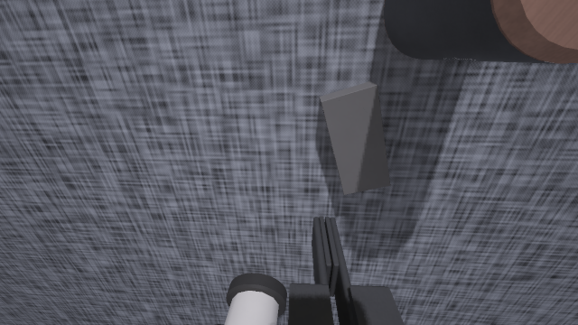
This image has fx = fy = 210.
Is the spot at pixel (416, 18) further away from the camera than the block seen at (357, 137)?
No
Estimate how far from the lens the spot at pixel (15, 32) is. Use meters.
0.183
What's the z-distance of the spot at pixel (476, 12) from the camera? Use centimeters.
7.4
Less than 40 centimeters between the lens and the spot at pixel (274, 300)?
Yes
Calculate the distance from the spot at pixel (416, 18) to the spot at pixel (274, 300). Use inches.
13.3
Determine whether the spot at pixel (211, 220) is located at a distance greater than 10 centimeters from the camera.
Yes
